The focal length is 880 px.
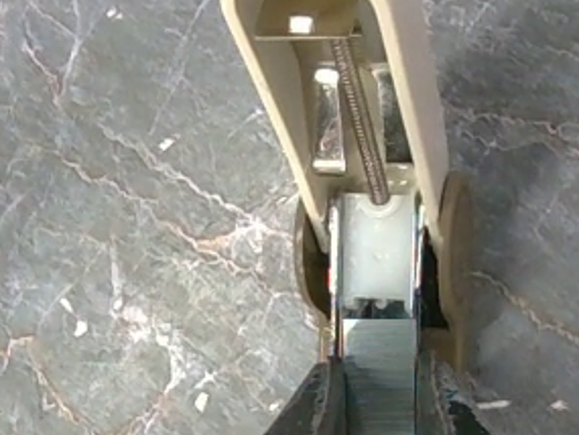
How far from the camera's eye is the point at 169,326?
0.606 feet

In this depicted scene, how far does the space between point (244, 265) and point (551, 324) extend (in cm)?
6.2

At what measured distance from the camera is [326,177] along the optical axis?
0.144 metres

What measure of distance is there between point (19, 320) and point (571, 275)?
0.117m

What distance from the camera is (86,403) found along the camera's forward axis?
0.190 m

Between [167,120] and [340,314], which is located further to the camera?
[167,120]

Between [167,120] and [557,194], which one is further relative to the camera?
[167,120]

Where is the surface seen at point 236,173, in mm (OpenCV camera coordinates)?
(-10, -9, 182)

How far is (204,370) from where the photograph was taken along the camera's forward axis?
18.2 centimetres

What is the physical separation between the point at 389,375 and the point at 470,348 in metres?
0.025

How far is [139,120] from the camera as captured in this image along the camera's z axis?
0.189 meters

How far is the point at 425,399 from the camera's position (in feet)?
0.411

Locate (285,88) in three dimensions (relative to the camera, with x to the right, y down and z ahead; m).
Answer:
(0.000, -0.018, 0.126)

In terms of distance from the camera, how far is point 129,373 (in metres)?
0.187

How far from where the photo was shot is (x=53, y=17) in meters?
0.197

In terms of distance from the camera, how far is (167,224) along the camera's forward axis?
7.33 inches

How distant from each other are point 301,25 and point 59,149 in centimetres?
9.5

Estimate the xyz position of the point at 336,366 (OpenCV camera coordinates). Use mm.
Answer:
(8, 24, 142)

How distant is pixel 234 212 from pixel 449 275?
5.3 cm

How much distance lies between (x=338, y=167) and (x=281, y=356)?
52 mm
